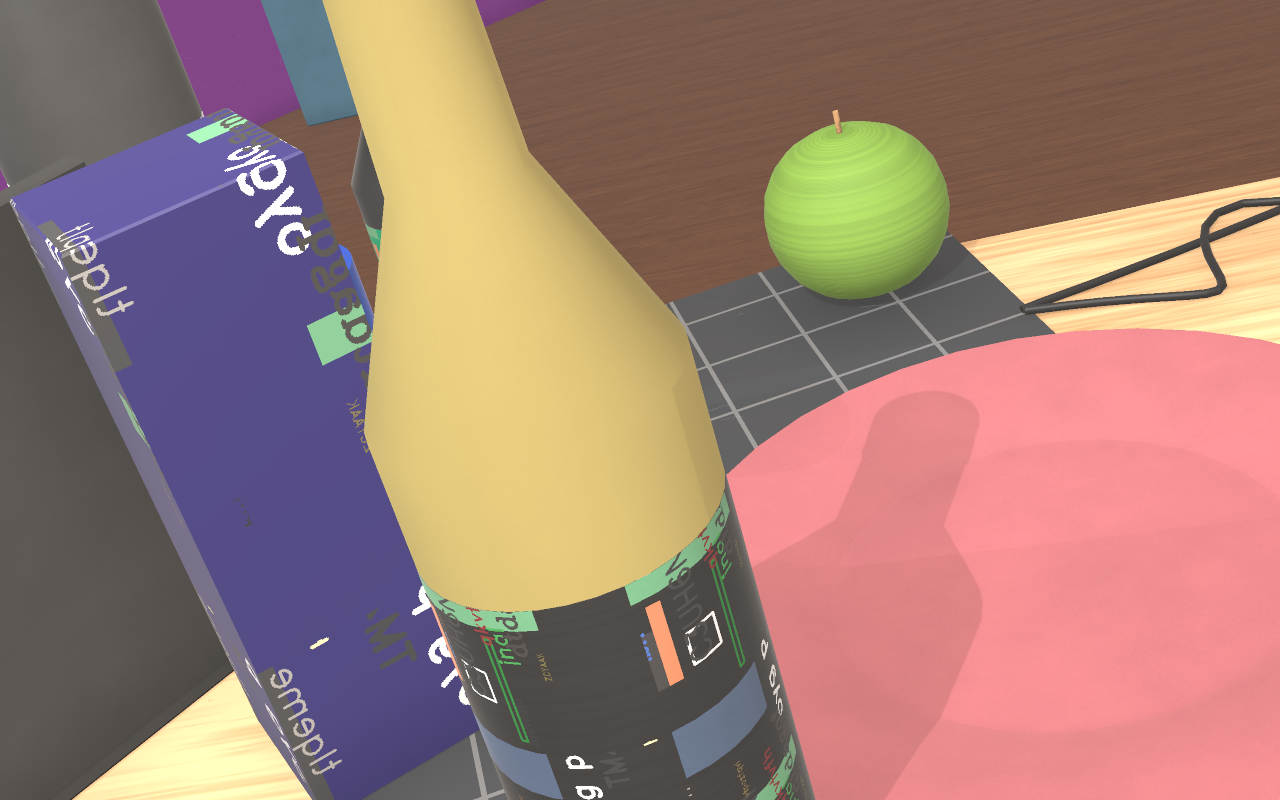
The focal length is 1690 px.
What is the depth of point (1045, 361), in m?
0.658
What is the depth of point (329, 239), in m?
0.492
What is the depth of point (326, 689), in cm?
54.0
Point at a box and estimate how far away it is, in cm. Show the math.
Position in the image: (256, 436)
Edges: (140, 144), (433, 756)
Span in pixels = sqrt((433 - 140)**2 + (756 - 144)**2) = 679 px
Actual span ~ 22.0 cm
Distance = focal length * actual span / span in pixels = 1690 * 22.0 / 679 = 54.8 cm
